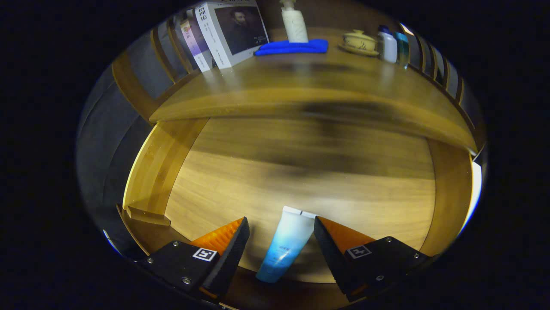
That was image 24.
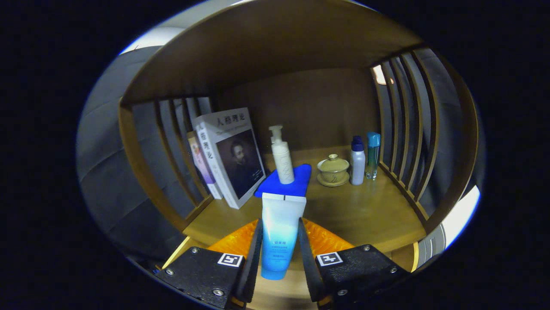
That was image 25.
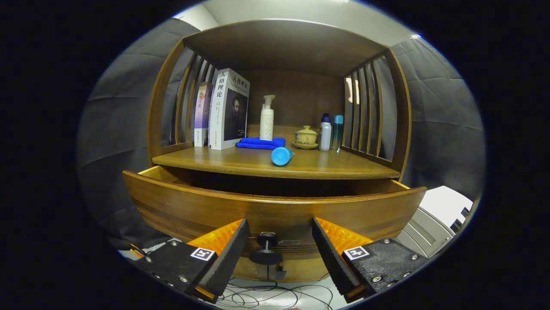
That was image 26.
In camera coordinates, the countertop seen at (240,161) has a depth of 250 mm.
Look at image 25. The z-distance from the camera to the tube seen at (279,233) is 125 mm.
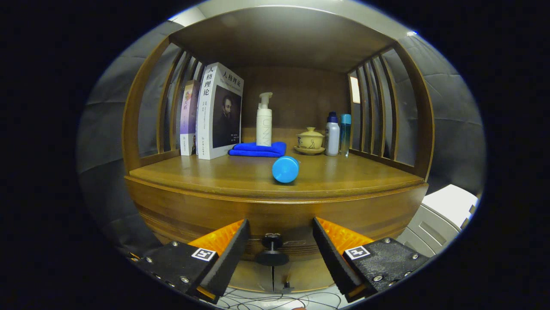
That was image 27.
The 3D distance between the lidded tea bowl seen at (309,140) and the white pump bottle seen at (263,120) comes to 136 mm.
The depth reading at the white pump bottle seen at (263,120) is 361 mm.
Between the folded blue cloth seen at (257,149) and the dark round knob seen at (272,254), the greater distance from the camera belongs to the folded blue cloth.
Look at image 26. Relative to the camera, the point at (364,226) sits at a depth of 142 mm.
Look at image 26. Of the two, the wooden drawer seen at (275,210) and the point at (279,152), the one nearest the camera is the wooden drawer seen at (275,210).
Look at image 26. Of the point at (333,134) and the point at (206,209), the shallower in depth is the point at (206,209).
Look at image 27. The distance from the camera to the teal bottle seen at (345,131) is 378 mm.
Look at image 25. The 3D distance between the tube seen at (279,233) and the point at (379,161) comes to 408 mm.
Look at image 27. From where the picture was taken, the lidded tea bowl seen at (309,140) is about 355 mm away.
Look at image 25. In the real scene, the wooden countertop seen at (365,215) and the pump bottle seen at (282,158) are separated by 251 mm, point to point.
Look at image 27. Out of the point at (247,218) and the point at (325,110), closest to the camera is the point at (247,218).
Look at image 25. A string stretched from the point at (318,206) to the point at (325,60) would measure 406 mm.
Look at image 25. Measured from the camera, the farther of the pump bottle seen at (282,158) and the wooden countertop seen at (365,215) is the pump bottle.
